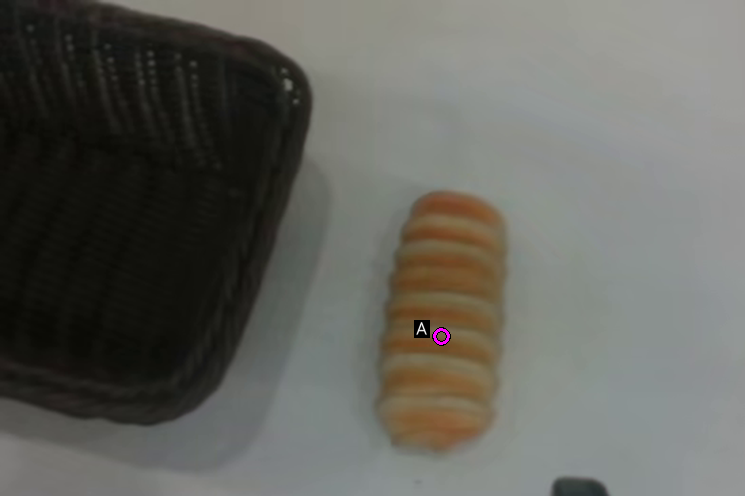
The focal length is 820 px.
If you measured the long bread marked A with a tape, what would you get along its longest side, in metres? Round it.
0.14m.
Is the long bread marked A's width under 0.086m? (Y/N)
Y
